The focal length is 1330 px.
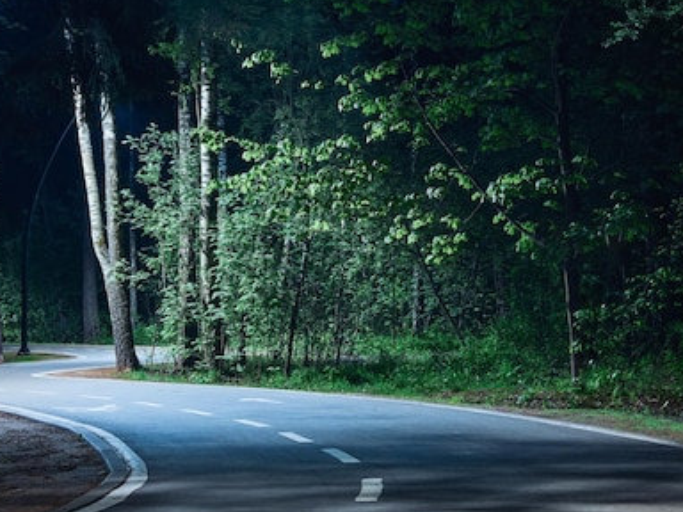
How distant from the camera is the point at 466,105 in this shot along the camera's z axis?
2426 centimetres

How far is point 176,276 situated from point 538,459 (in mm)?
20218

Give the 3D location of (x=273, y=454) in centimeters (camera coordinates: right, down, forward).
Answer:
(-78, 226, 1519)

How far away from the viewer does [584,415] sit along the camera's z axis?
1968cm

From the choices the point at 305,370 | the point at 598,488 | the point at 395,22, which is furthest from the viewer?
the point at 305,370

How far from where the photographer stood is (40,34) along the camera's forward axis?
18.3 m

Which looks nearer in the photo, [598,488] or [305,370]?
[598,488]

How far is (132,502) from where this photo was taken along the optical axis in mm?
11591

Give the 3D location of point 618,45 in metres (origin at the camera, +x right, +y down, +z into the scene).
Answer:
(5.39, -4.10, 25.86)

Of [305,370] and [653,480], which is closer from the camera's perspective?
[653,480]

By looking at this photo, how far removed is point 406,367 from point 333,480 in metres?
17.5

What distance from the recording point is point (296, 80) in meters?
36.1

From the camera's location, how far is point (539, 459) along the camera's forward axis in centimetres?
1409

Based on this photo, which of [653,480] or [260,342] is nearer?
[653,480]

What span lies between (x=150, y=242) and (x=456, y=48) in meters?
50.0

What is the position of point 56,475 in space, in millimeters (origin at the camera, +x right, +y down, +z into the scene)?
(-2992, 2302, 13971)

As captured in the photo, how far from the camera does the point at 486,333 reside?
35.4m

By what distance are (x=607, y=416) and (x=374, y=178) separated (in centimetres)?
809

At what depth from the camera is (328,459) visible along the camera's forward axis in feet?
47.8

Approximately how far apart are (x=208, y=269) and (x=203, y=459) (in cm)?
1734

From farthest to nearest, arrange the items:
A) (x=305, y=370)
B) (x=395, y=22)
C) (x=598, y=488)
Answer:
(x=305, y=370) → (x=395, y=22) → (x=598, y=488)

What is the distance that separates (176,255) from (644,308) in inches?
509

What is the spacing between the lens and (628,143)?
89.2ft
